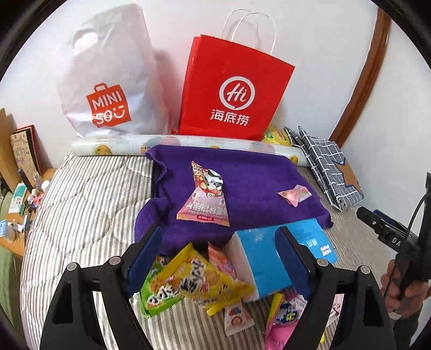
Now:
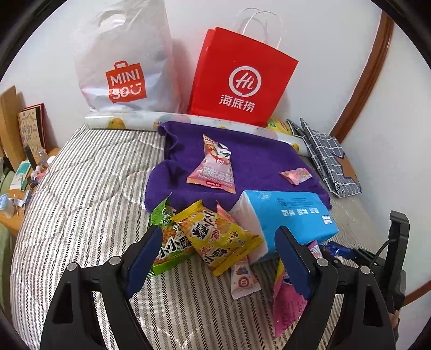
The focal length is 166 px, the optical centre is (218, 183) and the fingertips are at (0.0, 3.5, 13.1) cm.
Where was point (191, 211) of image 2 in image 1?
[180, 261]
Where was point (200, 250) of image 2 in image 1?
[191, 299]
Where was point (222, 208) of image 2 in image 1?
[213, 249]
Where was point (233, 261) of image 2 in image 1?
[225, 304]
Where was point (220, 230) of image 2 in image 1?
[209, 283]
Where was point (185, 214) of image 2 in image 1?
[173, 266]
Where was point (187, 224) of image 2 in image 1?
[174, 282]
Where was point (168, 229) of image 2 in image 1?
[158, 279]
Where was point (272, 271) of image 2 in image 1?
[267, 305]
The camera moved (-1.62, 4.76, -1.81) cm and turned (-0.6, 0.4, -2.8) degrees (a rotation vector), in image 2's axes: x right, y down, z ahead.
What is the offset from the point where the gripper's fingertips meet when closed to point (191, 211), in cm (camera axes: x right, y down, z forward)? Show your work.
Same point in image 1: (180, 261)
Lens distortion: too large to triangulate
Depth by eye ≈ 17.7 cm
Right of the camera = (x - centre x) * depth / focal length = (191 - 218) * 17.7 / 166 = -2.9 cm
Down from the camera = (y - centre y) * depth / focal length = (211 - 183) * 17.7 / 166 = 3.0 cm
Offset = (right, down, depth) - fingertips = (-2.9, 3.0, 17.7) - (0.0, 3.5, 13.1) = (-2.9, -0.5, 4.6) cm
Would the fingertips close on that exact spot? no
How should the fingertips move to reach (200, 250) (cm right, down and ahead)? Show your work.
Same point in image 1: (191, 299)
Lens distortion: too large to triangulate
Depth by eye ≈ 15.5 cm
Right of the camera ≈ -1.8 cm
Down from the camera ≈ 6.7 cm
Offset = (right, down, depth) - fingertips = (-1.8, 6.7, 15.5) - (0.0, 3.5, 13.1) = (-1.8, 3.2, 2.4) cm
Would the fingertips close on that exact spot? no
